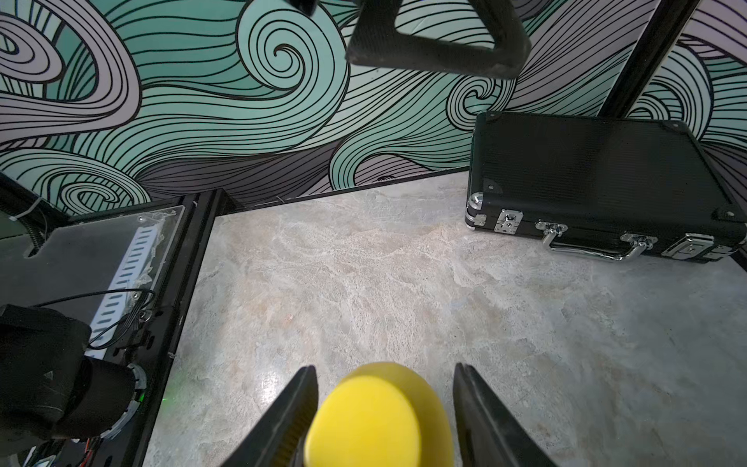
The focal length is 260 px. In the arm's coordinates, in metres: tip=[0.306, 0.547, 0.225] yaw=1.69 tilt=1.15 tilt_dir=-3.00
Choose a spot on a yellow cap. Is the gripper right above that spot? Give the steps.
Yellow cap: at (380, 417)
Spot straight below the gripper: (382, 380)
Gap right in the image ≈ 0.000 m
Gap up in the image ≈ -0.013 m
Image right, in the arm's axes = (cos(yaw), sin(yaw)) = (cos(1.69), sin(1.69)) = (-0.119, 0.993)
Image up, in the arm's axes = (-sin(yaw), cos(yaw)) = (-0.993, -0.119)
Move = gap right × image right + gap up × image up = 0.000 × (-0.119, 0.993) + (-0.013) × (-0.993, -0.119) = (0.013, 0.002) m
Goal = tip + move = (0.306, 0.547) + (0.013, 0.002) = (0.319, 0.549) m
Distance to move = √(0.013² + 0.002²) = 0.013 m
Lined up (within 0.02 m)? 0.013 < 0.02, so yes
